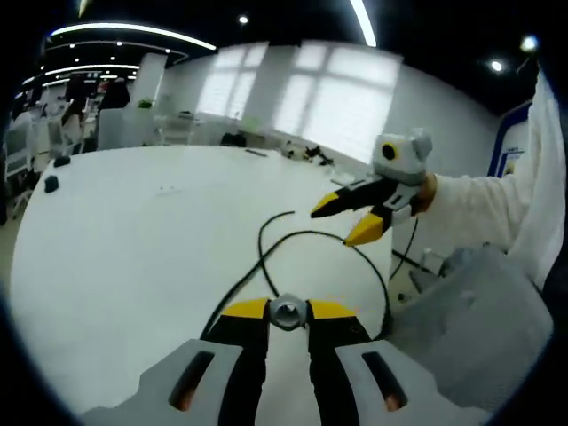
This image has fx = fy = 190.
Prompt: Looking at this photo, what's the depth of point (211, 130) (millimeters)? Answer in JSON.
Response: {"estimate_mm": 1796}

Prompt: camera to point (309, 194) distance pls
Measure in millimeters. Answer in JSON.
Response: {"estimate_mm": 804}

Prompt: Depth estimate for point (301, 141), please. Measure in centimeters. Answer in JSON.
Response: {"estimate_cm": 258.0}

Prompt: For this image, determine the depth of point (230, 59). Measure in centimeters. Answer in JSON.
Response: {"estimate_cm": 273.4}

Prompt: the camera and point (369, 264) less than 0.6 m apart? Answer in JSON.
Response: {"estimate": true}

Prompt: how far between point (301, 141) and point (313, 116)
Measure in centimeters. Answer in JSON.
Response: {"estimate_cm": 41.6}

